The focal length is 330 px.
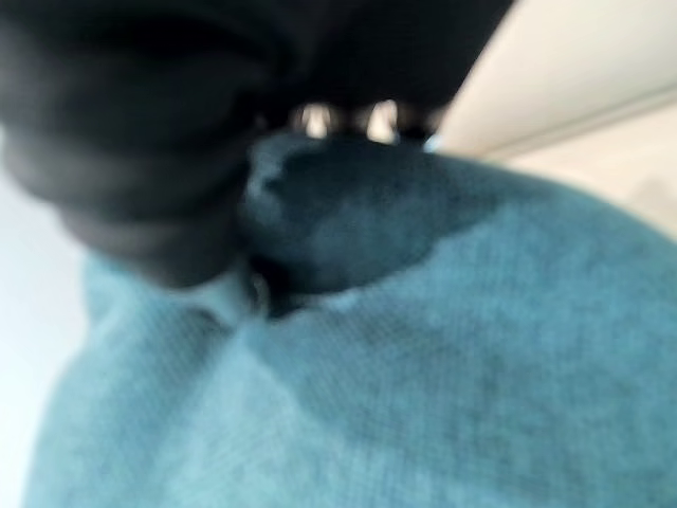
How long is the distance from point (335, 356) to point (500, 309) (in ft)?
0.115

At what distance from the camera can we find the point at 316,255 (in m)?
0.083

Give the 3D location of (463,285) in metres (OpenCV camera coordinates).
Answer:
(0.030, 0.003, 0.071)

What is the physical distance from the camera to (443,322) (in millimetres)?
70

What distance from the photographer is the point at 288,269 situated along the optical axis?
0.087 metres

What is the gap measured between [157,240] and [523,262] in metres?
0.071

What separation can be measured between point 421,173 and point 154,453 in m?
0.095

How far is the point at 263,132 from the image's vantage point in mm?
90

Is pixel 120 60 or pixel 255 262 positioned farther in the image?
pixel 255 262

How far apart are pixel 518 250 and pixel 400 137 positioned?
5.0 cm

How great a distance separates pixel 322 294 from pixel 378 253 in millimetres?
18

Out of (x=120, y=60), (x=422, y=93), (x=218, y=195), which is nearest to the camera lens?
(x=120, y=60)

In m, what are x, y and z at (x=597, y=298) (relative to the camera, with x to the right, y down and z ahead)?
(0.051, 0.005, 0.062)

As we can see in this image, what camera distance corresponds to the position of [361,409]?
65 millimetres

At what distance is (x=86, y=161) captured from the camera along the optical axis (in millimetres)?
47

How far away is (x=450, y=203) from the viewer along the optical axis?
0.250 feet

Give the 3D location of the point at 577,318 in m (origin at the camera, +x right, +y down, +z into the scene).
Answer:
(0.047, 0.009, 0.062)

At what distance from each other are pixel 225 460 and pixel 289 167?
7.2cm

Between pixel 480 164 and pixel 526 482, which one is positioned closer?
pixel 526 482

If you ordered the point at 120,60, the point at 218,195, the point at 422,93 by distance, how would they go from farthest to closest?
the point at 422,93, the point at 218,195, the point at 120,60

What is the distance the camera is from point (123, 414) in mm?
86

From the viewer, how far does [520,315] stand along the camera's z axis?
0.065 m
